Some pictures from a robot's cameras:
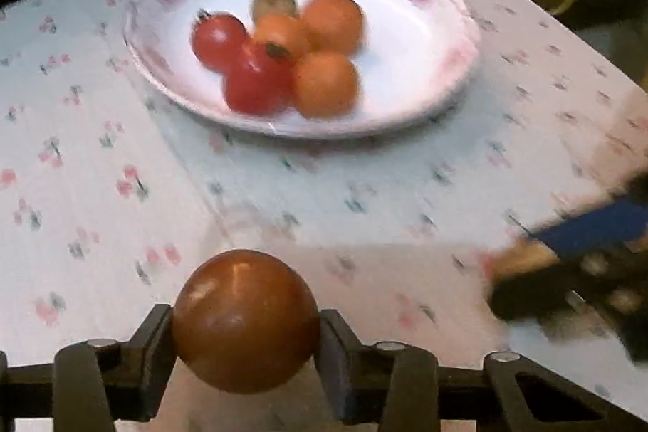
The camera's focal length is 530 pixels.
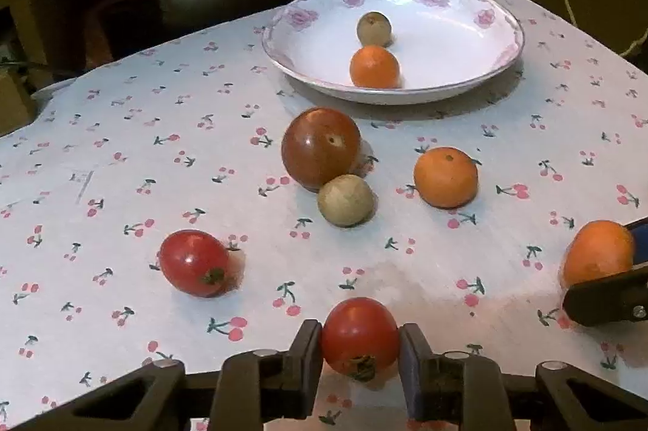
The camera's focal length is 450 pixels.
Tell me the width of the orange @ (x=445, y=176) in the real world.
About 32 mm
